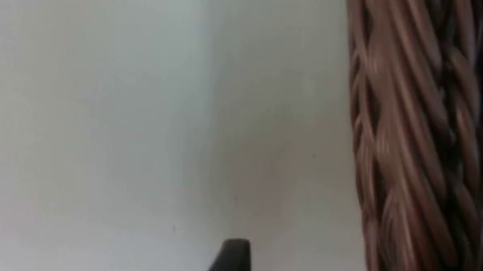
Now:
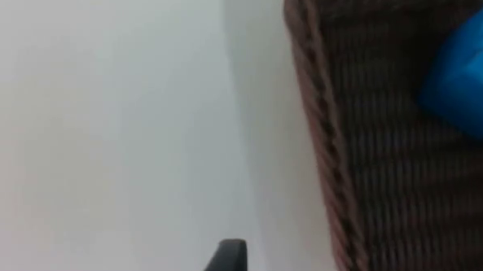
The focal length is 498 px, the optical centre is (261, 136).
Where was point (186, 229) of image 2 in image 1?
[93, 268]
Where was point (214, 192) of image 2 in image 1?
[157, 193]
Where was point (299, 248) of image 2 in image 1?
out of view
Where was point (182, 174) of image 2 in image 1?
[88, 153]
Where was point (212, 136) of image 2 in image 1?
[163, 72]
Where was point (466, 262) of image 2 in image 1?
out of view
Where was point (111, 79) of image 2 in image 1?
out of view
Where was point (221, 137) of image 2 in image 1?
[181, 77]
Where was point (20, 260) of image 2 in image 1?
out of view
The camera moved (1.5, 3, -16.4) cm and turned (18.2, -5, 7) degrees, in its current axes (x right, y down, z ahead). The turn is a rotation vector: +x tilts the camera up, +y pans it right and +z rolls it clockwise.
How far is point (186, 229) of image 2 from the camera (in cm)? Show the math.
Same point in image 1: (93, 268)
Lens distortion: small
Without the rotation = (93, 268) rotated by (-18.2, 5, -7) degrees = (148, 474)
Disparity in y = 474 - 229 = 245 px
Pixels from centre = 474 - 136 = 338 px
Depth = (focal length * move down - pixels from centre * move ahead) / disparity = (498 * 3 - 338 * (-16.4)) / 245 = (1494 - (-5543.2)) / 245 = 7037.2 / 245 = 28.7 cm
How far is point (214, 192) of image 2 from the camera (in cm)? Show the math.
Same point in image 1: (157, 193)
Lens distortion: small
Without the rotation = (157, 193) rotated by (-18.2, 5, -7) degrees = (213, 374)
Disparity in y = 374 - 192 = 182 px
Pixels from centre = 374 - 136 = 238 px
Depth = (focal length * move down - pixels from centre * move ahead) / disparity = (498 * 3 - 238 * (-16.4)) / 182 = (1494 - (-3903.2)) / 182 = 5397.2 / 182 = 29.7 cm
